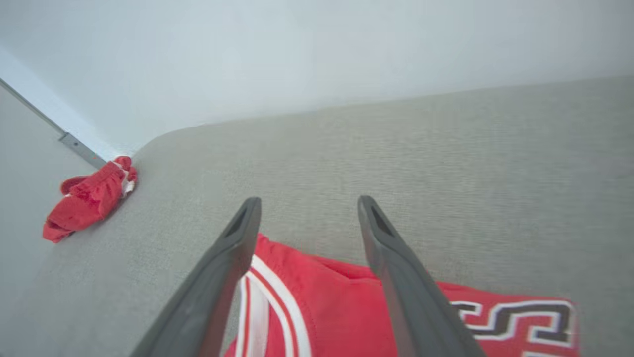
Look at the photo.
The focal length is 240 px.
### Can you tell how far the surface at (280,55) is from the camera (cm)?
about 50 centimeters

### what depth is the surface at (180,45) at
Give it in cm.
about 53 centimeters

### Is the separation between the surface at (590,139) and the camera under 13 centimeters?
no

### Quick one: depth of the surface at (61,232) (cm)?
about 37 centimeters

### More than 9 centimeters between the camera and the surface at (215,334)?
no

